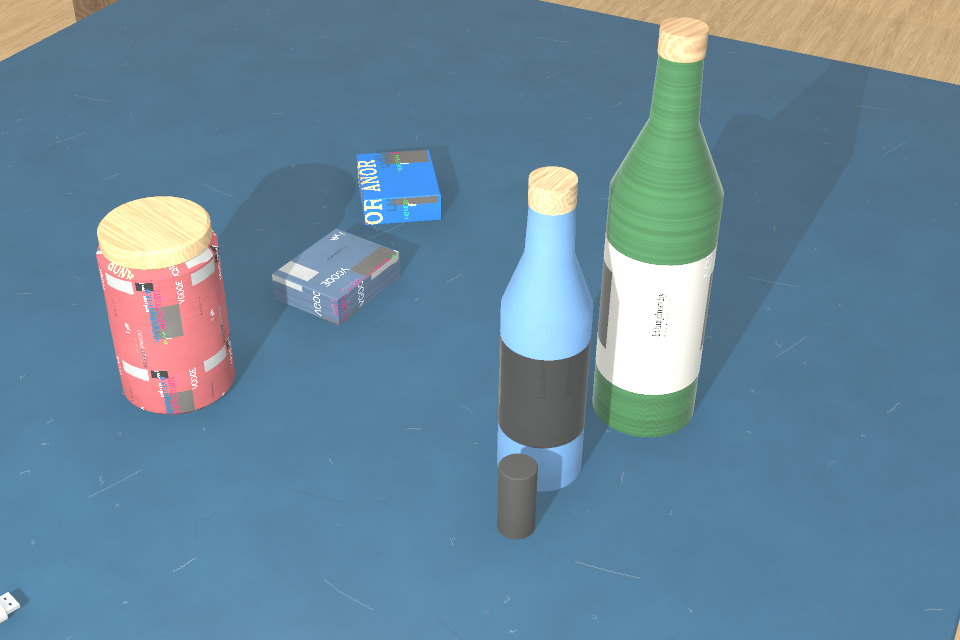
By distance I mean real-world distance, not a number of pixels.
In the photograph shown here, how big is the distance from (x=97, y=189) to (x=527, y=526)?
0.599 metres

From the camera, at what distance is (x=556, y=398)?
84.0cm

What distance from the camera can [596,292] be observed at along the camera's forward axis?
3.561 ft

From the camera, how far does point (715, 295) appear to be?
3.555ft

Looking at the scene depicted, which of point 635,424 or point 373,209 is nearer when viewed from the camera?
point 635,424

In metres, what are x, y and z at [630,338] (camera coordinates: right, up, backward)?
(0.104, -0.013, -0.889)

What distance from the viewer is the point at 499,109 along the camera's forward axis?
136.0 centimetres

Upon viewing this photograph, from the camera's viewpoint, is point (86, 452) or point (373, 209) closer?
point (86, 452)

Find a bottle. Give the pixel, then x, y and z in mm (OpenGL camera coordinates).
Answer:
(659,252), at (118, 44, -842)

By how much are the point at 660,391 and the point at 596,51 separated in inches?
26.58

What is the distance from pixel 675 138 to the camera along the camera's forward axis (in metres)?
0.815

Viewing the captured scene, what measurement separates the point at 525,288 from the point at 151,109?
0.692 metres

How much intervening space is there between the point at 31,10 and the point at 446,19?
78.12 inches

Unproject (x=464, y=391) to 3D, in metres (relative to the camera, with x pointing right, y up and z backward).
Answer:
(-0.012, -0.054, -0.976)

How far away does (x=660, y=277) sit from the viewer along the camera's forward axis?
853 millimetres

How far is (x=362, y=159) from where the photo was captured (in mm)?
1212

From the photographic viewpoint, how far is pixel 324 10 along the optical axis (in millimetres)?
1571
